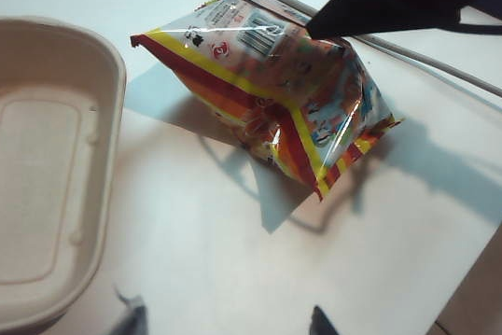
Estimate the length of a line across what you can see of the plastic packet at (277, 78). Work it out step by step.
Real span ≈ 14.4 cm
Opposite edges: (200, 7), (361, 155)
Span in pixels = sqrt((361 - 200)^2 + (155 - 7)^2) = 219 px
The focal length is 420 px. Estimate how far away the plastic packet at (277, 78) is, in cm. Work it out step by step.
Distance = focal length * real span / span in pixels = 420 * 14.4 / 219 = 27.6 cm
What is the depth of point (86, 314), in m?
0.252
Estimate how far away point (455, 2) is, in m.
0.199
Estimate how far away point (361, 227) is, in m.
0.324
